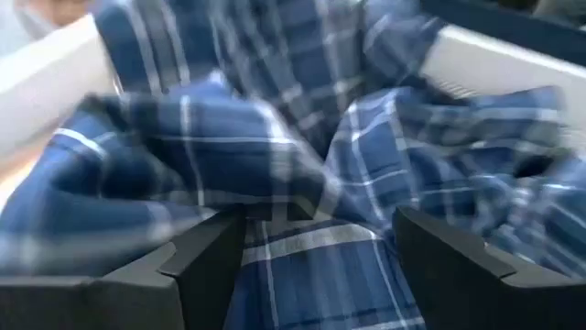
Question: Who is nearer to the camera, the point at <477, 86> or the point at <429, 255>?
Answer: the point at <429, 255>

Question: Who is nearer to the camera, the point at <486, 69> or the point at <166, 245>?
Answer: the point at <166, 245>

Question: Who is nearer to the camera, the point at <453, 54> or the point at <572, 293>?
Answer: the point at <572, 293>

